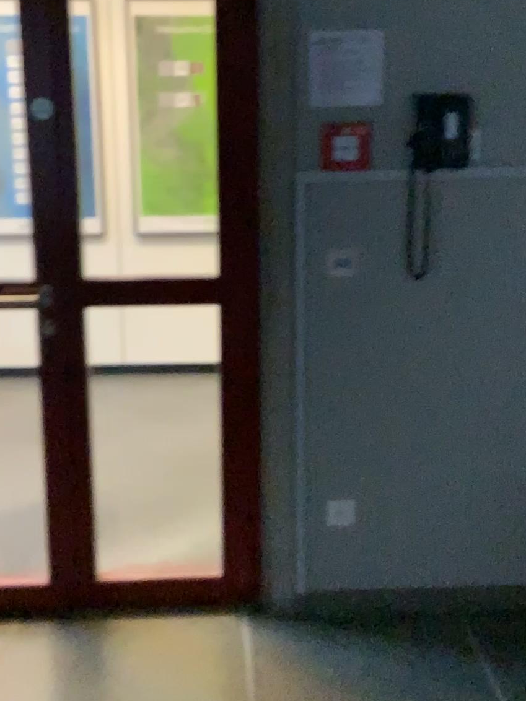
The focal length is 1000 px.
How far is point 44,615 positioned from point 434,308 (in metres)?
1.57

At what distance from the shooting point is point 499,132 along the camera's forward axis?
9.61ft

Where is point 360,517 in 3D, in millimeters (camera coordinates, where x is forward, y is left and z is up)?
(3234, -311, -534)

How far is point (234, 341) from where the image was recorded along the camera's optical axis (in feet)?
10.2

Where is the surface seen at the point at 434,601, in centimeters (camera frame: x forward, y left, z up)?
(328, -55, -81)

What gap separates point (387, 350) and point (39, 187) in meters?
1.16

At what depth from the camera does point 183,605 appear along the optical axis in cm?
327

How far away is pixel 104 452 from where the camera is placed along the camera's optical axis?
470cm

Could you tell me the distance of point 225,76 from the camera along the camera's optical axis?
2.90 m

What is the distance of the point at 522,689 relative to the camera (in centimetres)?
283

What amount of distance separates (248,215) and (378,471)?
35.7 inches

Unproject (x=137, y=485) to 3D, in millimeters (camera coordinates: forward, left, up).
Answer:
(4291, 537, -572)

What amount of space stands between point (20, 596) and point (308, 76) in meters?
1.84

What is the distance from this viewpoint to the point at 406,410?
3.14m

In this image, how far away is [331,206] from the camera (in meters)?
2.97

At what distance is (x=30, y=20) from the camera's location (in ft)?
9.23
